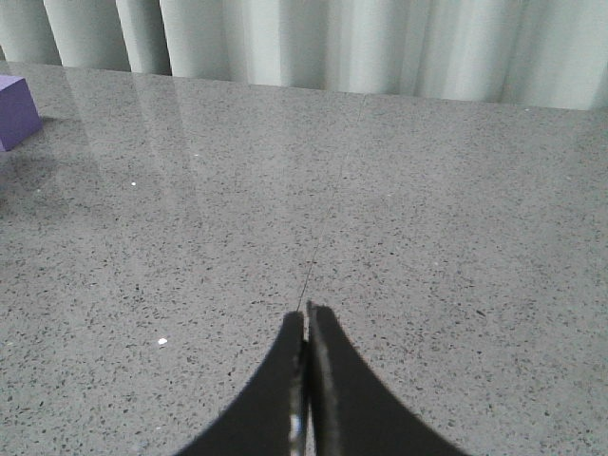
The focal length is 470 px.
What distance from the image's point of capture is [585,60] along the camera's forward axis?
55.5cm

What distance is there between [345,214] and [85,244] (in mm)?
217

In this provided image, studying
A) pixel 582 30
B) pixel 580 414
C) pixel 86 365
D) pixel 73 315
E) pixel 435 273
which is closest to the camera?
pixel 580 414

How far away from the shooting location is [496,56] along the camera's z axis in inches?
22.85

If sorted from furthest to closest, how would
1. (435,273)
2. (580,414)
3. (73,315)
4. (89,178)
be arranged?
(89,178), (435,273), (73,315), (580,414)

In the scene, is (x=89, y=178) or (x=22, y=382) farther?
(x=89, y=178)

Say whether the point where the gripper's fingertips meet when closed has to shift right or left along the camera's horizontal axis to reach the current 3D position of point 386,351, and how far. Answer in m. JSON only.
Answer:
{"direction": "right", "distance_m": 0.051}

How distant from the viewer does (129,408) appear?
0.882 ft

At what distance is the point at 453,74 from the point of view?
23.84 inches

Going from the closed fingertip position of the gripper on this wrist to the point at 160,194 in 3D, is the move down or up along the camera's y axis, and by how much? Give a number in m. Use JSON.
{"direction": "up", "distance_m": 0.053}

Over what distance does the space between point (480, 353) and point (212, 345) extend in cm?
17.0

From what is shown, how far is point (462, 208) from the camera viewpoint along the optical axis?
1.371 feet

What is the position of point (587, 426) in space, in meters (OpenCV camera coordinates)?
(0.158, 0.115, 0.259)

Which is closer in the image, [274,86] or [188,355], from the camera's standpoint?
[188,355]

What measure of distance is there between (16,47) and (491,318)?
2.475ft

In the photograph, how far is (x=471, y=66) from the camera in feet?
1.924

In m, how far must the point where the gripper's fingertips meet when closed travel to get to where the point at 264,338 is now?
0.198

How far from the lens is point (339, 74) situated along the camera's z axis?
2.121 ft

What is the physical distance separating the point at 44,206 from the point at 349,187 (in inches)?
10.93

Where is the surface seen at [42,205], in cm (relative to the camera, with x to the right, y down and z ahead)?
(-23.3, -1.0, 42.4)

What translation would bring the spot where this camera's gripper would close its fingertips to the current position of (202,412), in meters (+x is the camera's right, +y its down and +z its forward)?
(-0.058, 0.079, 0.150)

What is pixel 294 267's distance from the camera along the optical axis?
0.359 m

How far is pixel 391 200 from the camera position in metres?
0.427

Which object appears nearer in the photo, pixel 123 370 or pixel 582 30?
pixel 123 370

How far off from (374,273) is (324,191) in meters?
0.114

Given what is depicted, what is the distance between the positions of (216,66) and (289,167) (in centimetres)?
28.8

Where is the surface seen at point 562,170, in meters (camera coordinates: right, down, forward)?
(0.260, -0.046, 0.468)
